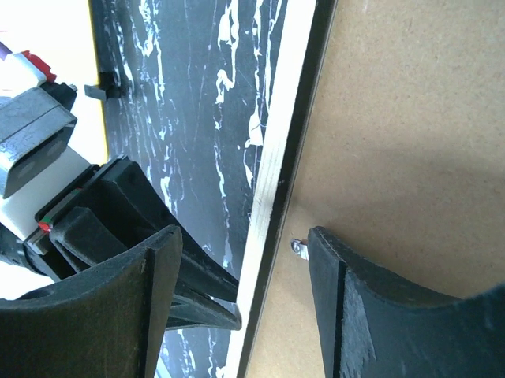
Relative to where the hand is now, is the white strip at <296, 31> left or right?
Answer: right
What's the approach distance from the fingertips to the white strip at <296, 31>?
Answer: 4 centimetres
